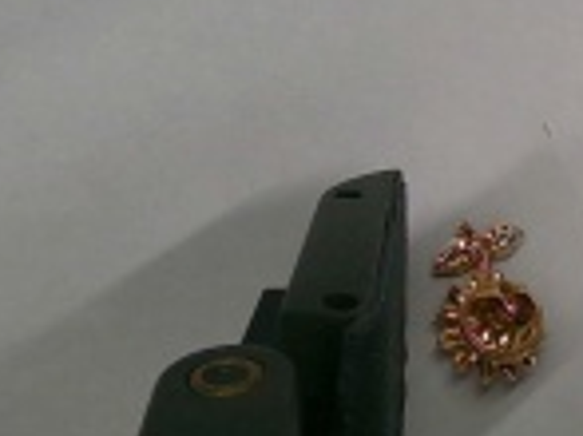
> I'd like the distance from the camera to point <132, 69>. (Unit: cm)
Roughly 11.3 cm.
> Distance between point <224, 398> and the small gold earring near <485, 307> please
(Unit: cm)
It comes to 5.3 cm.
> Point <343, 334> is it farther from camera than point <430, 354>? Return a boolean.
false
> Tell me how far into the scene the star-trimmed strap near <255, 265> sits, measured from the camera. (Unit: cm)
I can't find the star-trimmed strap in this picture.
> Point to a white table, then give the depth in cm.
<17, 1>, 11.2 cm
